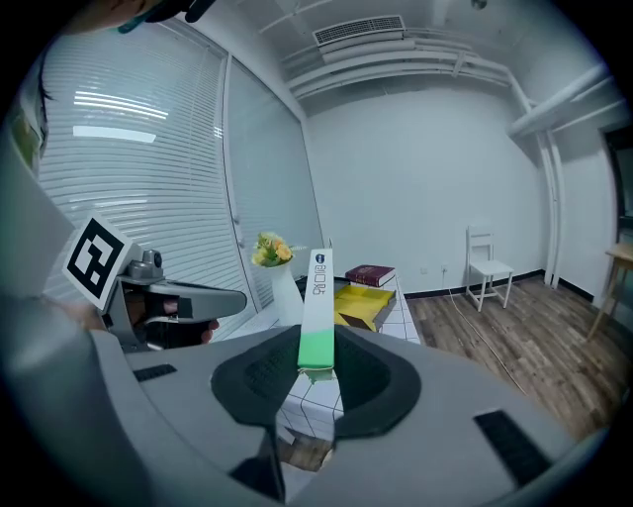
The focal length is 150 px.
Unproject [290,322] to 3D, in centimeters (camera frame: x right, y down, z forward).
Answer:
(-8.7, 22.3, 44.9)

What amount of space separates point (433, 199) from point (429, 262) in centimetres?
72.8

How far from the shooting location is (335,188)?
5.278 feet

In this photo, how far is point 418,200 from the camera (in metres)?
1.42

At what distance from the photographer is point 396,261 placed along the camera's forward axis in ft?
5.31

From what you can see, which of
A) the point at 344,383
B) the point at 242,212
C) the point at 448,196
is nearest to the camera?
the point at 344,383

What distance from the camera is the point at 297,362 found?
0.303ft

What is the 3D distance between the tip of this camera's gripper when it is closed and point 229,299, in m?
0.10

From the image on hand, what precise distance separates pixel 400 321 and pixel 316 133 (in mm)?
2077

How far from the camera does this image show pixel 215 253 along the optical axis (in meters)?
0.53

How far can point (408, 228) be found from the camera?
150.6 centimetres

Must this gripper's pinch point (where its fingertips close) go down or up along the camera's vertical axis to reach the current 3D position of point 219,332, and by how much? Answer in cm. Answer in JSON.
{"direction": "down", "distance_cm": 25.1}

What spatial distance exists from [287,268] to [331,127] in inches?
75.82

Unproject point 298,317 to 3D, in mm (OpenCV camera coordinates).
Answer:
(-62, 206, 453)

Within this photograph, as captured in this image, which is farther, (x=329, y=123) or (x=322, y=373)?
(x=329, y=123)

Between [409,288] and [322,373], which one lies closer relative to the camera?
[322,373]

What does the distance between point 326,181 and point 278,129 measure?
0.77 meters

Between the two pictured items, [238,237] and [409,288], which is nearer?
[238,237]

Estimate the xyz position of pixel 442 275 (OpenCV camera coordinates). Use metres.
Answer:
(1.517, 0.279, 1.491)

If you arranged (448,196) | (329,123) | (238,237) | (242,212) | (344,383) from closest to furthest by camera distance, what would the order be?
(344,383), (238,237), (242,212), (448,196), (329,123)

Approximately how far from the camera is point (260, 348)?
0.07 metres

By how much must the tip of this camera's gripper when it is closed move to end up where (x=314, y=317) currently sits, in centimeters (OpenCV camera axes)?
(0.4, -0.4, 0.1)

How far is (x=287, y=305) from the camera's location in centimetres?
44.4

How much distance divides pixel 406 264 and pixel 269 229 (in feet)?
5.05

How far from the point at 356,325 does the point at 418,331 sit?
4.063ft

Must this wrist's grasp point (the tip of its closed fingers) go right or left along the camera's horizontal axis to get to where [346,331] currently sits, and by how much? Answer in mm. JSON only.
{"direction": "right", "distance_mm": 27}

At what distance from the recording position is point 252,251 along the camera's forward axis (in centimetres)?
70.9
